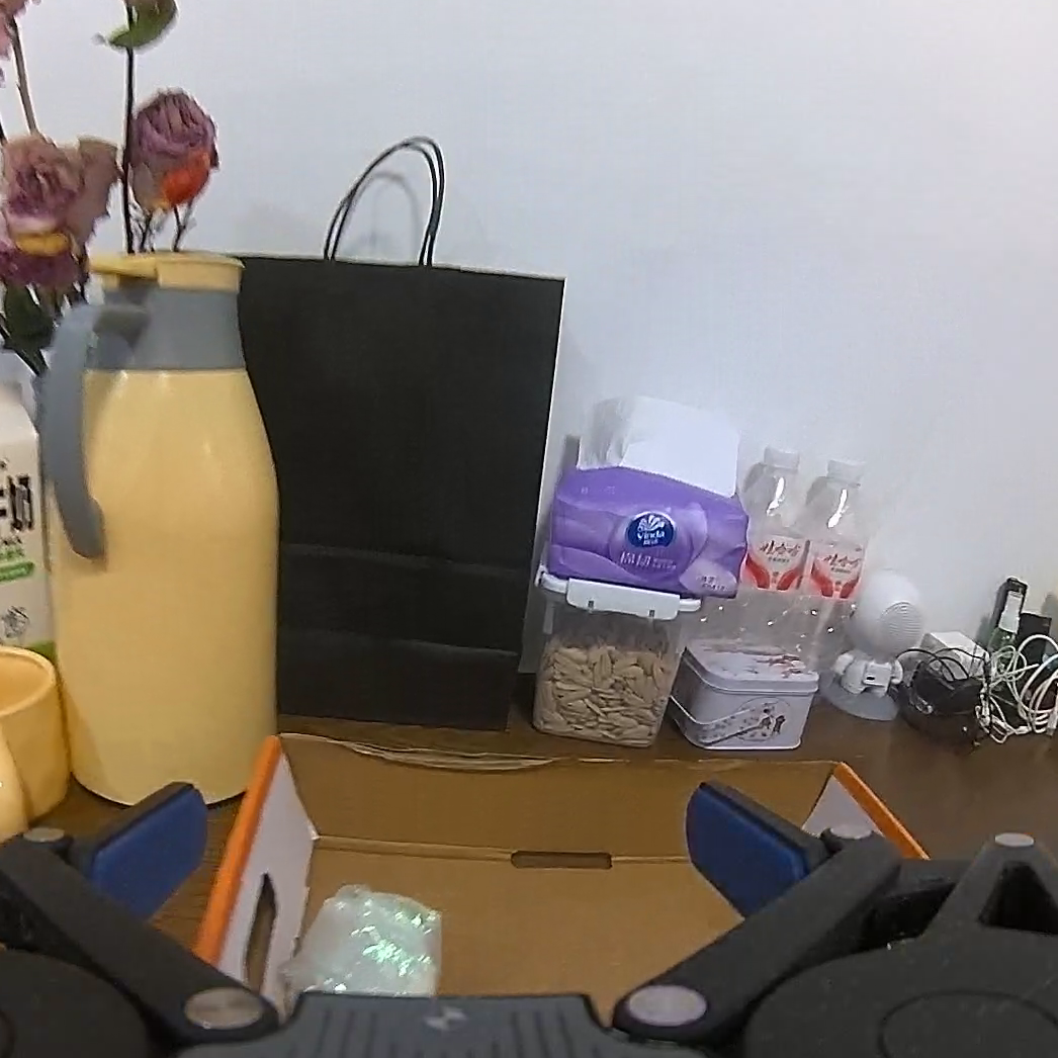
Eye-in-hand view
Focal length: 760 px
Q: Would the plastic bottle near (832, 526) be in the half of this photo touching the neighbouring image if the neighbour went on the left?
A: no
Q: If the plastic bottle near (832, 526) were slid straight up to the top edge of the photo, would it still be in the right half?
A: yes
